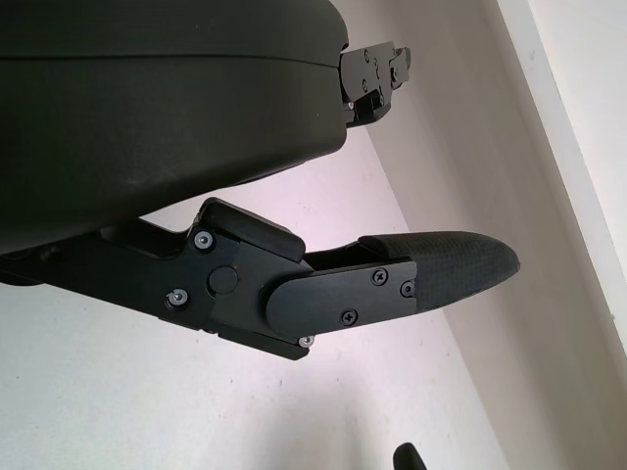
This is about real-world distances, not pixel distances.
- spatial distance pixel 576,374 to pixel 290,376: 50.1 cm.
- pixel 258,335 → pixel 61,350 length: 10.6 cm.
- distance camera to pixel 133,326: 17.1 cm.
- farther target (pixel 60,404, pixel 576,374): Pixel 576,374.
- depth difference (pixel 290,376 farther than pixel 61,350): 10.3 cm.
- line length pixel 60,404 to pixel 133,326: 4.0 cm.
